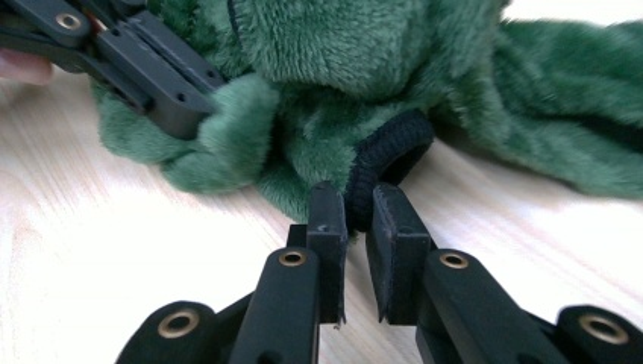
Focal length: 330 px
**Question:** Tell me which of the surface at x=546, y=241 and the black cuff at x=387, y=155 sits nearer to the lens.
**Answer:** the black cuff at x=387, y=155

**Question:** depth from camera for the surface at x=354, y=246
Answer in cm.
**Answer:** roughly 11.0 cm

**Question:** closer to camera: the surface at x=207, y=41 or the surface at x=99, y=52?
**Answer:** the surface at x=99, y=52

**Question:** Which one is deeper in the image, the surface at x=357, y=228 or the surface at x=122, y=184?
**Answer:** the surface at x=122, y=184

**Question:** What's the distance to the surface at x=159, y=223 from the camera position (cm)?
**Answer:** roughly 13.8 cm

